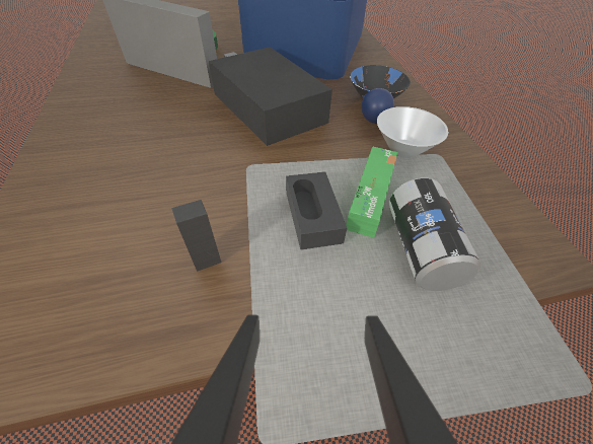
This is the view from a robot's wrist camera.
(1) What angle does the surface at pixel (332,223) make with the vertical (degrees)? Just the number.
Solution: 90
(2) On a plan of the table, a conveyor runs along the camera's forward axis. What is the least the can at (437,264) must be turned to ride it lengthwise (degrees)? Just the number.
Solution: 5
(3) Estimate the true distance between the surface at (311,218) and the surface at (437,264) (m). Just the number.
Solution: 0.163
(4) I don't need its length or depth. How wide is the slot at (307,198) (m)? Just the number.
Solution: 0.028
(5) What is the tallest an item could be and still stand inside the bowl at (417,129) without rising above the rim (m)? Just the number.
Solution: 0.040
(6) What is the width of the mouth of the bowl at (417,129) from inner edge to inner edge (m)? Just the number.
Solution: 0.102
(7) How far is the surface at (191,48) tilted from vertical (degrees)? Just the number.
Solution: 0
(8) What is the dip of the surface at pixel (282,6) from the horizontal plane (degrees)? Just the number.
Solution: 90
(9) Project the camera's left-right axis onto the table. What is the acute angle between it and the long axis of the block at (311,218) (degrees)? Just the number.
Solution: 79
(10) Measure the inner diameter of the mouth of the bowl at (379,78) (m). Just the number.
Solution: 0.111
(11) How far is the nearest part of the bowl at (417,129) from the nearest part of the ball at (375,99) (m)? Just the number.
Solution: 0.011
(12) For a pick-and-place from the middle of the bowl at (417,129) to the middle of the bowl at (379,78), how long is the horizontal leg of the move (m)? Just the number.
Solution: 0.168
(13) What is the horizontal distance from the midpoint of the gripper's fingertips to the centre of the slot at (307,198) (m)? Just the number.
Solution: 0.234
